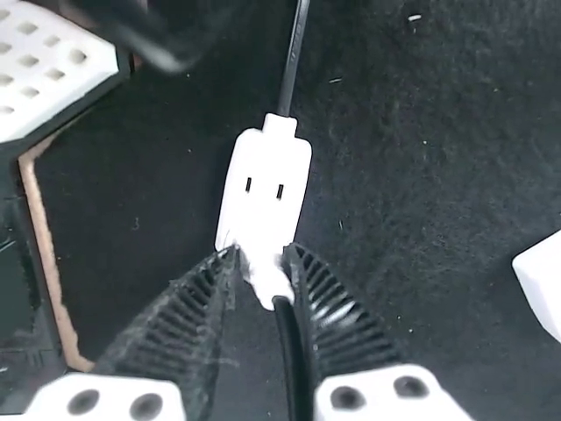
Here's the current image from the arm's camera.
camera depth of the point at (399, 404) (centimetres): 7
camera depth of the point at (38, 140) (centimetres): 14
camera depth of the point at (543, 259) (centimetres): 16
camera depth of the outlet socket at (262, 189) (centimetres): 14
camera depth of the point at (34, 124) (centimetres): 13
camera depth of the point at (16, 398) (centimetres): 18
